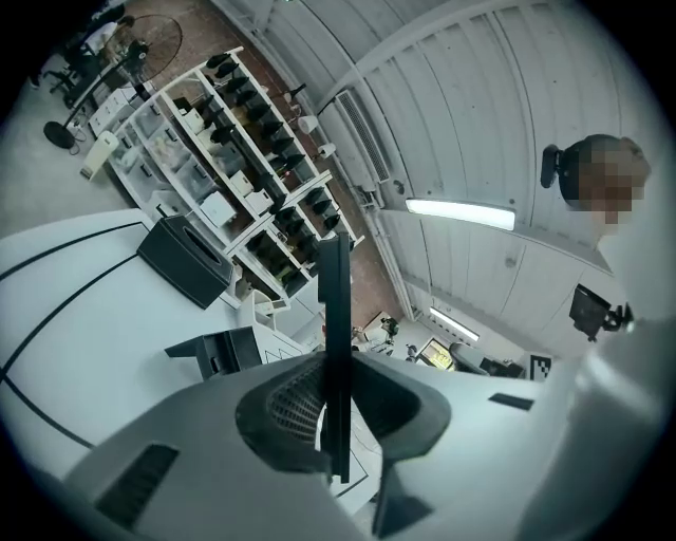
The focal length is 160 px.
1. How far from the camera would you say the spot at pixel x=355, y=215 is, in meters?
Around 2.98 m.
2. Guess how far the spot at pixel x=421, y=296 is from the lens. I need it in meters.
Around 3.98 m.
3. How far does the spot at pixel x=205, y=208 lie from the point of view of this shot, in meters?
Around 1.34 m.
